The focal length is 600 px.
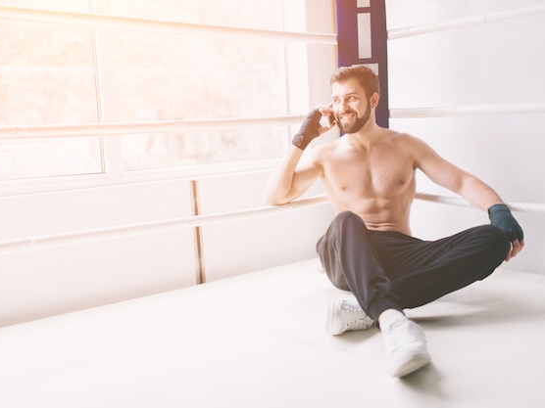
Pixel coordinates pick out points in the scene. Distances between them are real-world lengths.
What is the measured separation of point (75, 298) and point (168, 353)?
26.8 inches

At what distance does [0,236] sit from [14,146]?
0.38 meters

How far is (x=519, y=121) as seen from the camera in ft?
7.41

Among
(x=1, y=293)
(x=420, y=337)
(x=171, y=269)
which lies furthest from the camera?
(x=171, y=269)

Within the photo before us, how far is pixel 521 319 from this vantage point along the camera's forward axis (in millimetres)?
1683

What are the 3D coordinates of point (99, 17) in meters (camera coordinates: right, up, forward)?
(-0.47, 0.51, 1.65)

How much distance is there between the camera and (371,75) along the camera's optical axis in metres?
2.02

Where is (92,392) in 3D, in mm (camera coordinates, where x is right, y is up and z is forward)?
(-396, -417, 1324)

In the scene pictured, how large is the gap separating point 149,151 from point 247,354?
1.20 meters

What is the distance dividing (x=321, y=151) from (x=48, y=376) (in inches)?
44.6

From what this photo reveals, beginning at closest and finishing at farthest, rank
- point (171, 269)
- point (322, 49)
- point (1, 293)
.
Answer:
1. point (1, 293)
2. point (171, 269)
3. point (322, 49)

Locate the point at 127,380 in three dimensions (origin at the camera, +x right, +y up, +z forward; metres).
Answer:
(-0.33, -0.41, 1.38)

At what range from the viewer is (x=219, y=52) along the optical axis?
265cm

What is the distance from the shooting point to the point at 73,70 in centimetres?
220

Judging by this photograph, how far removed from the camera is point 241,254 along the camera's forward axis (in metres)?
2.52

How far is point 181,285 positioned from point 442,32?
4.79 feet

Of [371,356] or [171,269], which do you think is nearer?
[371,356]

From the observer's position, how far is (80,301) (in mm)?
2096

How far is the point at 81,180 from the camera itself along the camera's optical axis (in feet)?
7.13

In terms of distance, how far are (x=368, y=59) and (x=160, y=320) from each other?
3.97 feet

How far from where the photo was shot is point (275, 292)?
7.02ft

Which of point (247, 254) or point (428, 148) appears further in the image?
point (247, 254)

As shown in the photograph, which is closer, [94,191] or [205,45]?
[94,191]
